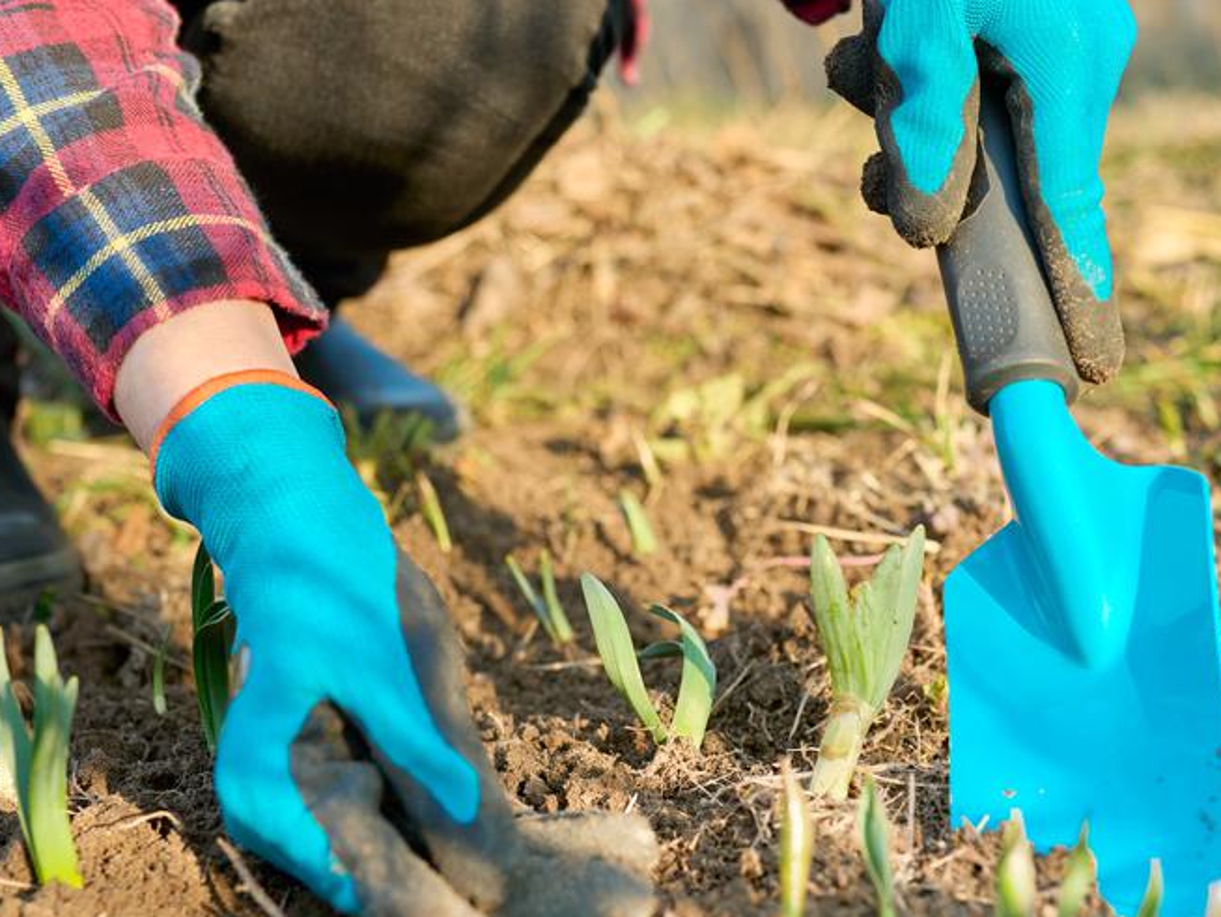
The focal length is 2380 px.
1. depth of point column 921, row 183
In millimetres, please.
841 millimetres
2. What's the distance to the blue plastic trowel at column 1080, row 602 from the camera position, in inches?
33.3 inches
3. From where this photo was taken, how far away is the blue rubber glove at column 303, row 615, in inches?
29.8 inches
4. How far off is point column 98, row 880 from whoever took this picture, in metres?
0.805 metres
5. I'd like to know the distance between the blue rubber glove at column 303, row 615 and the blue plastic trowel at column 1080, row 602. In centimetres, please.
27.6 centimetres
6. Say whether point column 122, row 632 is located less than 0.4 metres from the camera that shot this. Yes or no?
no
